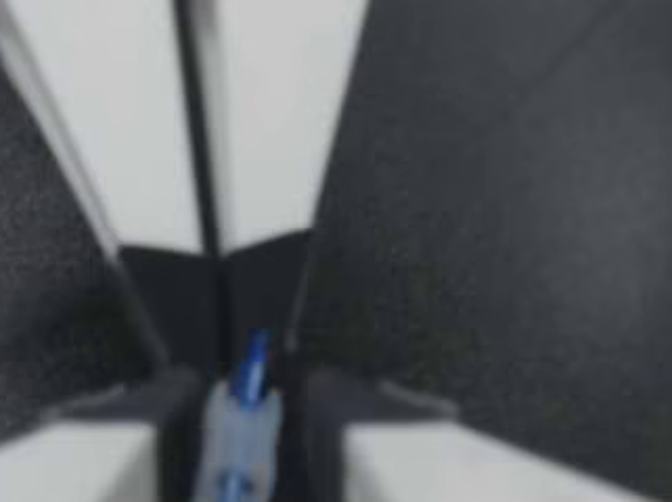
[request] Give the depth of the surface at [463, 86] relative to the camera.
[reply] 34.2 cm
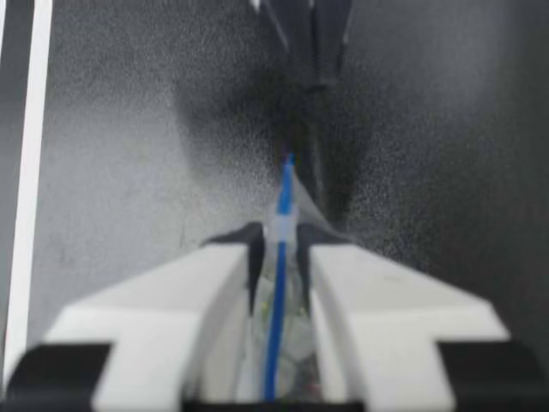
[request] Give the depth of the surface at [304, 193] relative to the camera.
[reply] 29.8 cm
